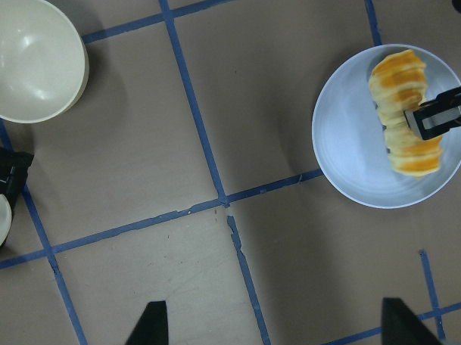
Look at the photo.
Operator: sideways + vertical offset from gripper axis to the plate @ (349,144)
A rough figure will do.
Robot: Right by 12 centimetres, then up by 7 centimetres.
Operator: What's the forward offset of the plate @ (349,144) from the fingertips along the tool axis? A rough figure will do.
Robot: About 30 centimetres.
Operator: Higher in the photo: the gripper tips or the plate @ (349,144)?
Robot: The plate @ (349,144).
